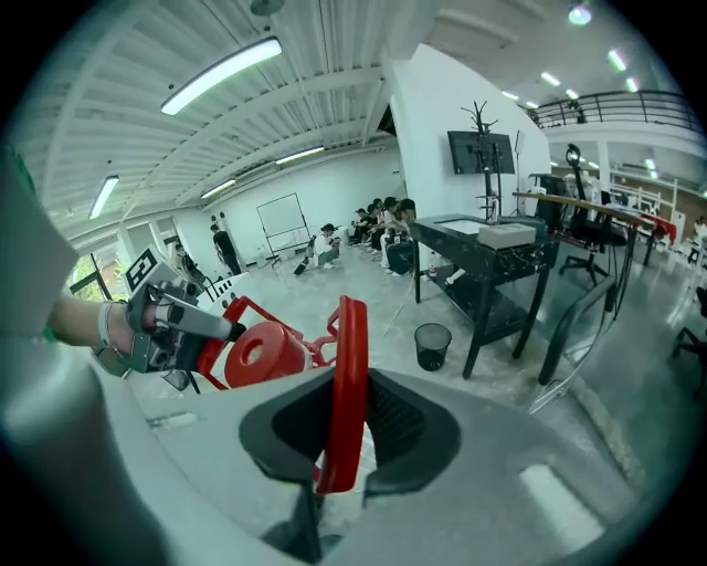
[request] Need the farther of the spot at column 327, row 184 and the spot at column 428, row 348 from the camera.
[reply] the spot at column 327, row 184
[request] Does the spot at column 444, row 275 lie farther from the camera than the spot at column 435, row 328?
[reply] yes
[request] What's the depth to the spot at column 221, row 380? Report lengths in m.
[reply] approximately 1.20 meters
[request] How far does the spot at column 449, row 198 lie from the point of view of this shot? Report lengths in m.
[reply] approximately 2.23 meters
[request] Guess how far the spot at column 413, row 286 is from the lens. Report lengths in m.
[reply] approximately 2.00 meters
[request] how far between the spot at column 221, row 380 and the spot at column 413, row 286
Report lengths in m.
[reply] approximately 2.33 meters
